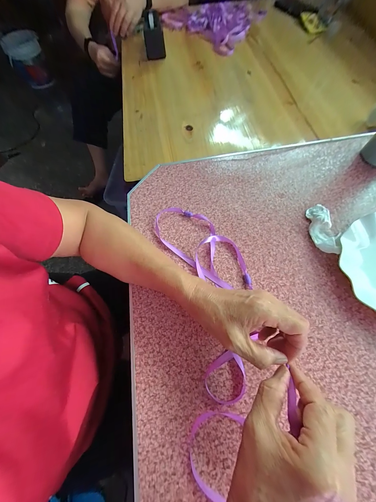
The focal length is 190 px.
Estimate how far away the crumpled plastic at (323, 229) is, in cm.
31.9
